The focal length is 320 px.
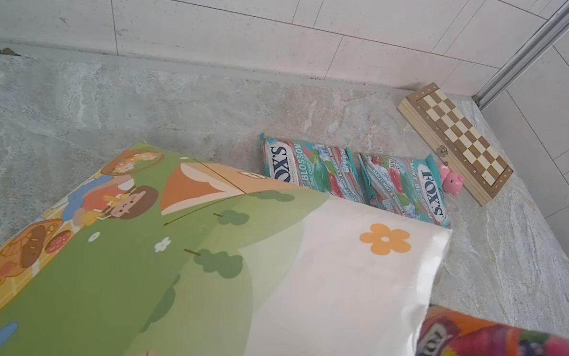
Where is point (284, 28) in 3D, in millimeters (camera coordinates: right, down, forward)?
(5, -213, 514)

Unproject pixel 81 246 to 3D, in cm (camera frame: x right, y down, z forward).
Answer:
(-13.0, 4.3, 23.0)

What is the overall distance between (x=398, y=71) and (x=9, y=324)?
65.1cm

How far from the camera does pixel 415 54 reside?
61.7 cm

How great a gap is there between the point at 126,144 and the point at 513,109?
828 mm

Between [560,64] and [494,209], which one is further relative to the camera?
[560,64]

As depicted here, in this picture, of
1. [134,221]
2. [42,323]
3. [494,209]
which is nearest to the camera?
[42,323]

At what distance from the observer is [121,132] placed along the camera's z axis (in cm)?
41.2

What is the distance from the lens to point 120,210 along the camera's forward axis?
24.5 cm

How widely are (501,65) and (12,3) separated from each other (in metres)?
0.86

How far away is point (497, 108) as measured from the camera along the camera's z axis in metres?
0.76

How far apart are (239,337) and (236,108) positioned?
1.268 ft

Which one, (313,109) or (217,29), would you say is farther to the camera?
(313,109)

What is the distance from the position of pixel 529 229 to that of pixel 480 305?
24.3 cm

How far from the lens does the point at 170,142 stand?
1.392 ft

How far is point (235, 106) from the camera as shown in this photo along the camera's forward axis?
48.8 centimetres

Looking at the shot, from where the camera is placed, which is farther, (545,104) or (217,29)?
(545,104)

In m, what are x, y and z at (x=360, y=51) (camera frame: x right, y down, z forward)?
(0.141, -0.211, 0.582)

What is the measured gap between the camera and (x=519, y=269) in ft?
1.63

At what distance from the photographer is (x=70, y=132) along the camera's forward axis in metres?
0.39

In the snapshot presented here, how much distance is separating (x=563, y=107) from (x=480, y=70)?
192 millimetres

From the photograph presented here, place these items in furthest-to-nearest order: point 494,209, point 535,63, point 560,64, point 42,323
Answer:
point 535,63
point 560,64
point 494,209
point 42,323

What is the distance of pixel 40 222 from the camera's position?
0.888ft
